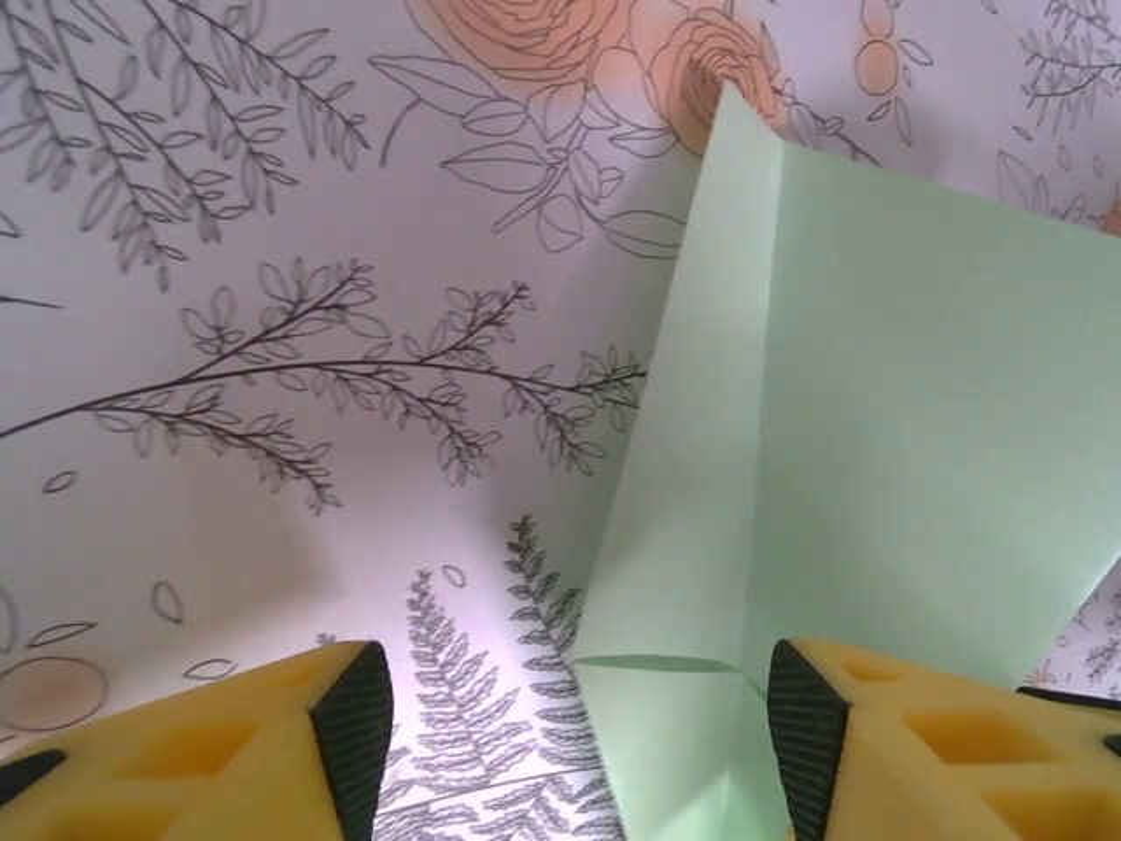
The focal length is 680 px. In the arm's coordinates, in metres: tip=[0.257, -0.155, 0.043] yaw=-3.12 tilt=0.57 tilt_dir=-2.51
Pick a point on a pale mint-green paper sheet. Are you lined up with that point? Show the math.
Pale mint-green paper sheet: at (873, 456)
Spot straight below the gripper: (496, 595)
Gap right in the image: about 0.059 m
Gap up in the image: about 0.024 m
Image right, in the arm's axes = (cos(yaw), sin(yaw)) = (cos(-3.12), sin(-3.12)) = (-1.000, -0.022)
Image up, in the arm's axes = (-sin(yaw), cos(yaw)) = (0.022, -1.000)
Move = gap right * image right + gap up * image up = 0.059 * (-1.000, -0.022) + 0.024 * (0.022, -1.000) = (-0.058, -0.025) m
Target = tip + move = (0.257, -0.155) + (-0.058, -0.025) = (0.199, -0.180) m
Distance to move = sqrt((-0.058)^2 + (-0.025)^2) = 0.063 m
Lined up (within 0.02 m)? 0.063 >= 0.02, so no
